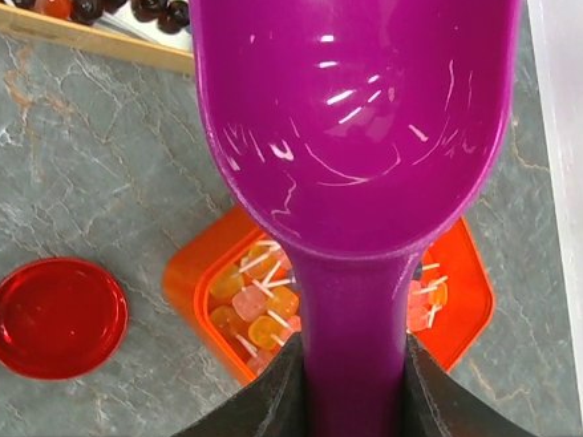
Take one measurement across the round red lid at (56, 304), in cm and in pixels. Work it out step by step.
Real size: about 6.4 cm
Endpoints: (56, 258), (56, 379)
Apparent size = 379 - 258 = 121 px
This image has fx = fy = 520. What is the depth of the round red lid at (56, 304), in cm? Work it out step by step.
Distance = focal length * real size / apparent size = 520 * 6.4 / 121 = 27.5 cm
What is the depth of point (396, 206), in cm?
9.7
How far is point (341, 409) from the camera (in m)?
0.113
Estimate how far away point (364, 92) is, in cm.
9.4
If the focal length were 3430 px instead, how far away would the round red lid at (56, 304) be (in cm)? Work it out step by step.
Distance = focal length * real size / apparent size = 3430 * 6.4 / 121 = 181.4 cm
